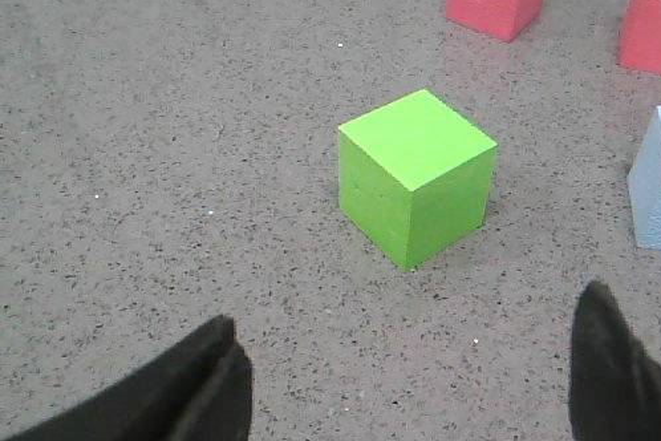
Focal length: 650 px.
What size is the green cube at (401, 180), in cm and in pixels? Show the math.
Real size ≈ 8.9 cm
Edges: (347, 215), (480, 132)
Size in pixels = √((480 − 347)² + (215 − 132)²) = 157 px
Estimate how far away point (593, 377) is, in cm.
10.5
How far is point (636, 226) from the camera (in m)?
0.38
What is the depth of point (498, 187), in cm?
40.3
